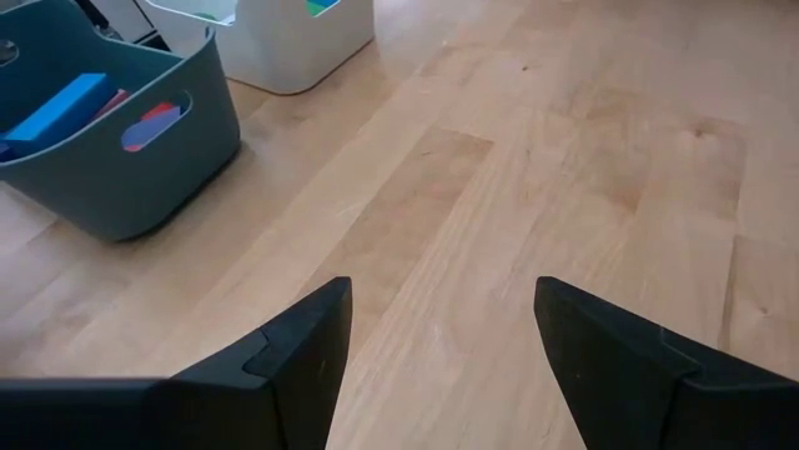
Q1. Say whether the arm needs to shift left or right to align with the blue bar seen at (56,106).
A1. Left.

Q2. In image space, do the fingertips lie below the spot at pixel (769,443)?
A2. No.

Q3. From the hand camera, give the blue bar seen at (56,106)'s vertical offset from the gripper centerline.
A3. 41 mm up.

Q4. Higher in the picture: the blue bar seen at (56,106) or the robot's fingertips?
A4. The blue bar seen at (56,106).

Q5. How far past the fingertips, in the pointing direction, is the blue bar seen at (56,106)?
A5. 184 mm.

